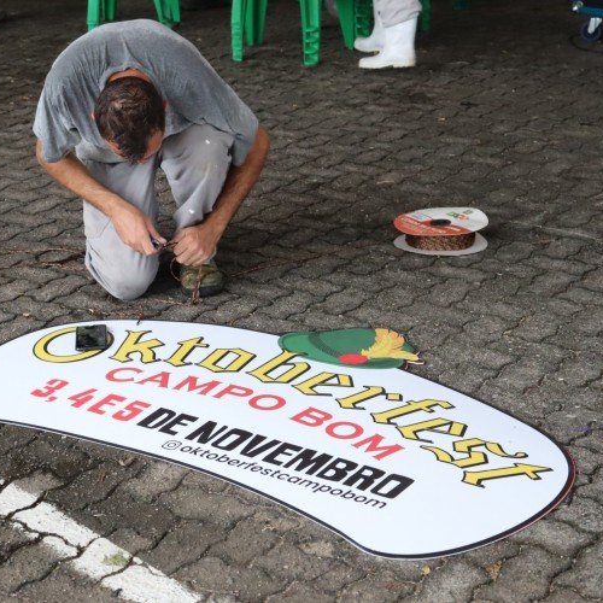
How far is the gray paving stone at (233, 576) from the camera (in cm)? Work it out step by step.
Endpoints: (179, 569), (271, 595)
True size ≈ 23.8 cm
Apparent size = sqrt((271 - 179)^2 + (595 - 569)^2) = 96 px
Focal length ≈ 1160 px
Distance from the camera = focal length * true size / apparent size = 1160 * 23.8 / 96 = 287.6 cm
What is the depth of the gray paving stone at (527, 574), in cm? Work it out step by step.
Endpoints: (474, 600), (568, 559)
True size ≈ 25.4 cm
Apparent size = sqrt((568 - 474)^2 + (600 - 559)^2) = 103 px
Distance from the camera = focal length * true size / apparent size = 1160 * 25.4 / 103 = 286.1 cm
